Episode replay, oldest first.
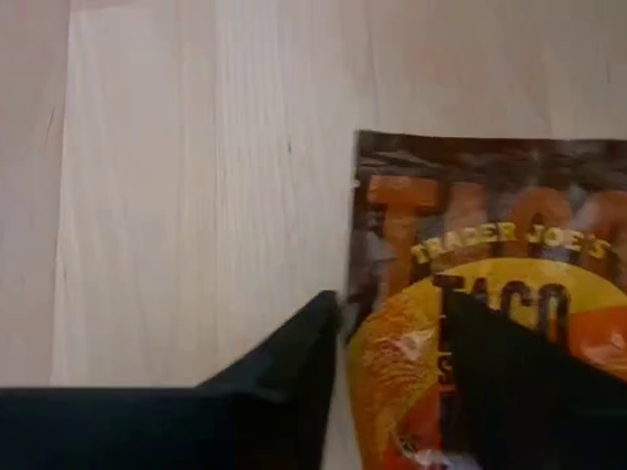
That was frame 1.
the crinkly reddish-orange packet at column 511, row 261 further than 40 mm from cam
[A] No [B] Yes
B

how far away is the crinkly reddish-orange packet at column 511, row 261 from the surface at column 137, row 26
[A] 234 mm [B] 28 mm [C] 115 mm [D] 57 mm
C

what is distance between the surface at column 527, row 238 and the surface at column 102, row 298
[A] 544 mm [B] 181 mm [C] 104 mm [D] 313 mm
C

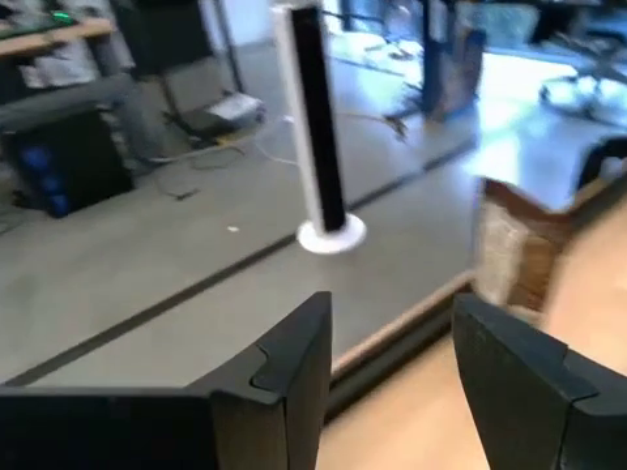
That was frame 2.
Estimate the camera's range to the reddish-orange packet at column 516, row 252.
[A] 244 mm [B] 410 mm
A

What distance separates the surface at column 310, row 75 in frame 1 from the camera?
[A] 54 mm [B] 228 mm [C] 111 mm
C

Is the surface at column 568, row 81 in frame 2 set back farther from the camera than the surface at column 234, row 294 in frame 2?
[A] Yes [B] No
A

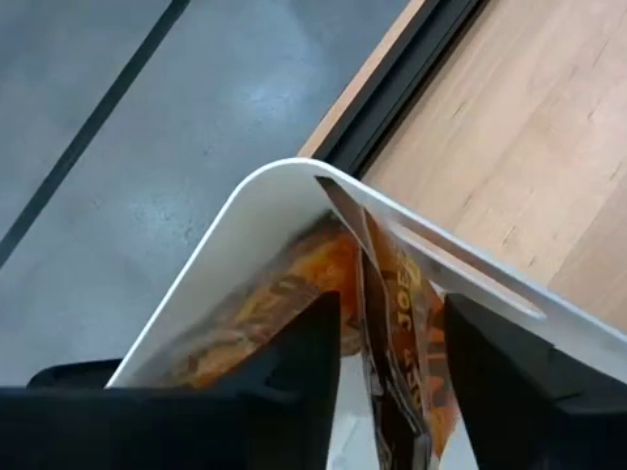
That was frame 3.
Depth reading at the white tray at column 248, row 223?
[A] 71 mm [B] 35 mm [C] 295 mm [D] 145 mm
D

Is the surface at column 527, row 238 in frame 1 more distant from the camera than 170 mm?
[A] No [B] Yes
A

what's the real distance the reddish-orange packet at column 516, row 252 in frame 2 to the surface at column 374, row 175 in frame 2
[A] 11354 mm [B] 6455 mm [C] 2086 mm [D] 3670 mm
C

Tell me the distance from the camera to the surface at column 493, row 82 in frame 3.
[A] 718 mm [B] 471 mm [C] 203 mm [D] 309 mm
C

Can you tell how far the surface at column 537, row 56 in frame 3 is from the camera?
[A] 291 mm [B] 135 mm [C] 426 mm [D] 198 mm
D

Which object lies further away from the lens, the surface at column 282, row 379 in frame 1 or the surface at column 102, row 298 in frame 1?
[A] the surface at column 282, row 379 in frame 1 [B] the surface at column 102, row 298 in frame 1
B

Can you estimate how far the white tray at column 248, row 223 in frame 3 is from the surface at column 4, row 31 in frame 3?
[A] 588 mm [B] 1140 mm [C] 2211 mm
C

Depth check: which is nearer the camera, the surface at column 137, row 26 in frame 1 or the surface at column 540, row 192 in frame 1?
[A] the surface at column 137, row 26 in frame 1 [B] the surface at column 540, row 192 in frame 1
B

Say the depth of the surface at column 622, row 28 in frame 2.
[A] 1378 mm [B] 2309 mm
B

